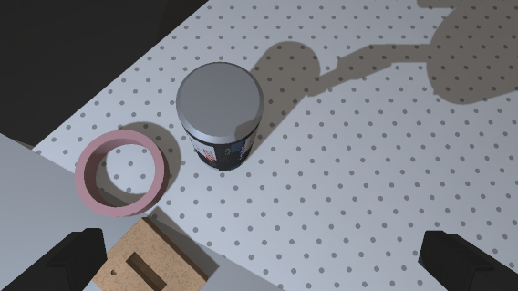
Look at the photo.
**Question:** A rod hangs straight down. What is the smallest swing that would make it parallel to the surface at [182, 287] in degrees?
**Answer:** 90 deg

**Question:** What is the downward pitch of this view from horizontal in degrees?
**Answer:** 73 deg

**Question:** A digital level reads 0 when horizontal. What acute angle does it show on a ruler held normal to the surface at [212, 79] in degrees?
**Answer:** 90 deg

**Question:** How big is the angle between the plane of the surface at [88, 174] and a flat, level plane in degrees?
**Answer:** 89 deg

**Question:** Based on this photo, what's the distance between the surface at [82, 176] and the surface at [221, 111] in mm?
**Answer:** 183 millimetres

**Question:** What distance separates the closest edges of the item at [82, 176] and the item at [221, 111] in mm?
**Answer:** 37 millimetres

